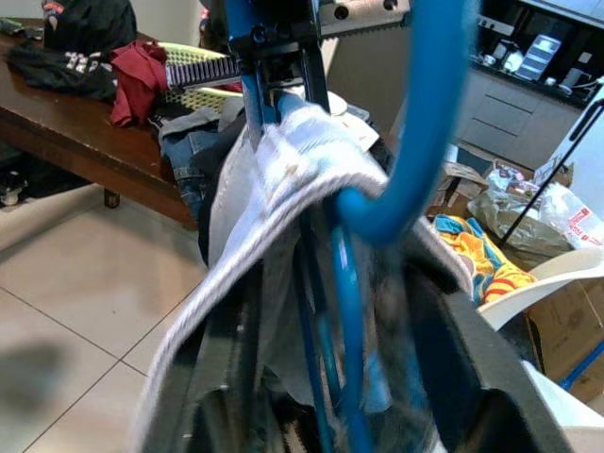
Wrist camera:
What's the camera's distance to the red garment at x=137, y=79? Reply in plain English. -> Seen from the camera, the red garment at x=137, y=79 lies at a depth of 0.603 m.
Please give distance of the spot at pixel x=8, y=195 from the red garment at x=137, y=79. Reply in plain English. -> The straight-line distance between the spot at pixel x=8, y=195 and the red garment at x=137, y=79 is 0.885 m.
Verify: the dark brown wooden worktop at x=86, y=142 has smaller depth from the camera than the spot at pixel x=596, y=357. Yes or no? -> Yes.
Estimate the distance that separates the dark brown wooden worktop at x=86, y=142 and the spot at pixel x=596, y=357. Reply in plain English. -> The distance from the dark brown wooden worktop at x=86, y=142 to the spot at pixel x=596, y=357 is 1.390 m.
How far from the camera would you say the spot at pixel x=462, y=303 is? Reply in plain English. -> The photo places the spot at pixel x=462, y=303 at a depth of 0.077 m.
What's the distance to the spot at pixel x=8, y=195 from the camera position? Reply in plain English. -> The distance between the lens and the spot at pixel x=8, y=195 is 1.177 m.
